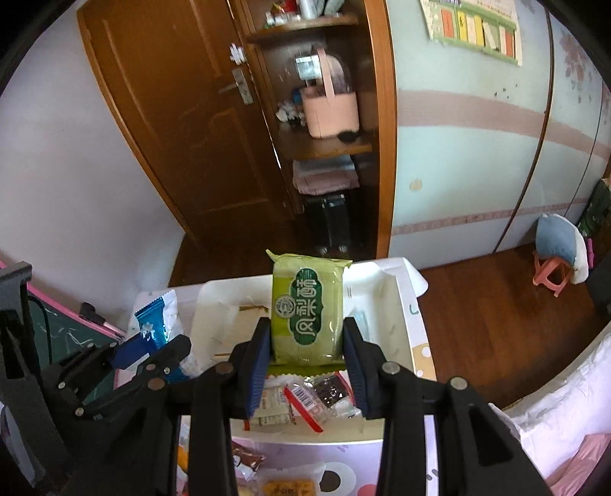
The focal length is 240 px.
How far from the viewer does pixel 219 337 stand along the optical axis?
0.389 meters

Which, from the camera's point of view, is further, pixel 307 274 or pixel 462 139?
pixel 462 139

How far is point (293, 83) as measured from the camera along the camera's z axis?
89.6 centimetres

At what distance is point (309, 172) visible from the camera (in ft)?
3.281

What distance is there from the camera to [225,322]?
415 mm

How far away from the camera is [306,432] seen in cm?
26.5

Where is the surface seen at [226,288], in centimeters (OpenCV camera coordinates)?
(-13.7, 4.4, 38.4)

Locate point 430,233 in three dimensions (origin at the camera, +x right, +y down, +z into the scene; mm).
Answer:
(549, -130, 925)

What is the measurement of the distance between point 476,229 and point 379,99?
32.57 inches

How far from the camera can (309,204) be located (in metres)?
1.056

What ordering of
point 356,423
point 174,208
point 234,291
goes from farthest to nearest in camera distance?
point 174,208 → point 234,291 → point 356,423

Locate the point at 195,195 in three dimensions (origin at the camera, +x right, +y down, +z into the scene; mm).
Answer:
(-729, -439, 1368)

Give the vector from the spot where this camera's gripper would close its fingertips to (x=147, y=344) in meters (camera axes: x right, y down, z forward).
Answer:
(-0.131, 0.030, 0.020)

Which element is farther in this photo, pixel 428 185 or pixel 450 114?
pixel 428 185

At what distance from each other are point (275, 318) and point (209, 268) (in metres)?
1.439

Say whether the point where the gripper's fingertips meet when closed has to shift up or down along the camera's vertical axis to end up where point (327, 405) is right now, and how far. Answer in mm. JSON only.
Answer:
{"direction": "down", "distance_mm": 157}

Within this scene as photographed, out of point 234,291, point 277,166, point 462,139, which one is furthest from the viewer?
point 277,166

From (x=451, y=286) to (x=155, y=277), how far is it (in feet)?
5.605

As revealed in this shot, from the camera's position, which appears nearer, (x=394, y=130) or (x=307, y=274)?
(x=307, y=274)

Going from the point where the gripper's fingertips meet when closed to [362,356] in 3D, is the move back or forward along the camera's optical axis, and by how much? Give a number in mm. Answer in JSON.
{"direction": "back", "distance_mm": 41}

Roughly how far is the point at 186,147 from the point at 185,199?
1.334ft

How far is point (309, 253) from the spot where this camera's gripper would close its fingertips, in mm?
1212

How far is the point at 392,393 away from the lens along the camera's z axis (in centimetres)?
6.7

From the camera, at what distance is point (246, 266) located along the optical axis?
1371 millimetres

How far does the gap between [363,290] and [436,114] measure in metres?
0.570

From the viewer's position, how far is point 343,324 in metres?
0.114

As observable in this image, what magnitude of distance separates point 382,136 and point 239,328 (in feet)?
1.957
